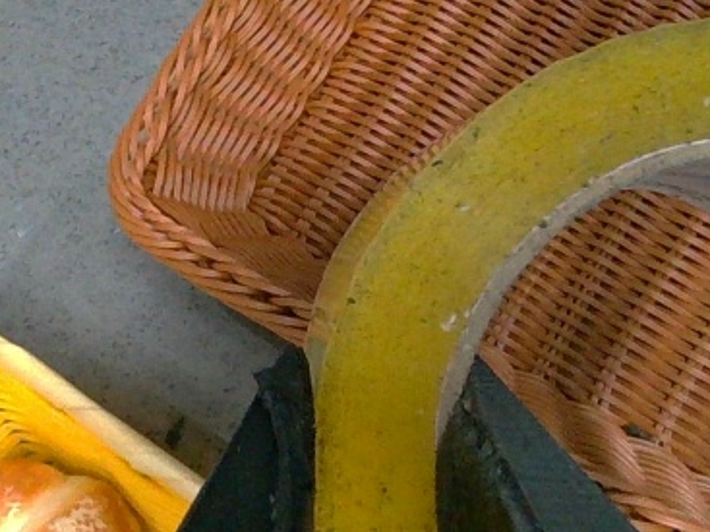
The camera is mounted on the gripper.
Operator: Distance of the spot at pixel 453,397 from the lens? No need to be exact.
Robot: It's about 0.09 m away.
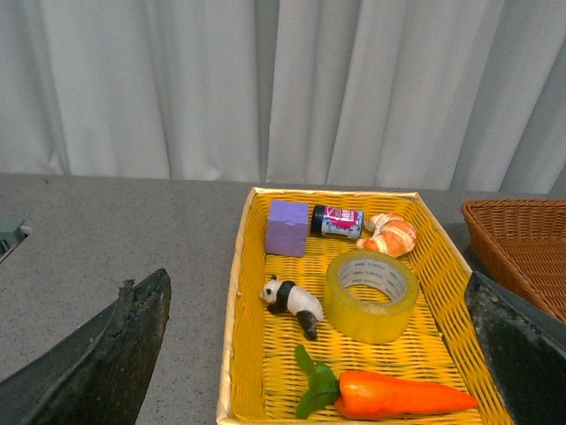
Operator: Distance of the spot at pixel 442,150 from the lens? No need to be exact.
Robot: It's about 0.71 m away.
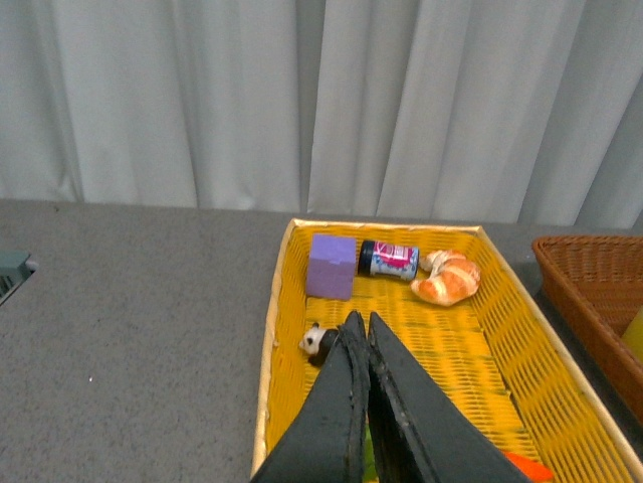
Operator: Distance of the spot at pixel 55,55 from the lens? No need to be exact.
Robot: It's about 0.60 m away.
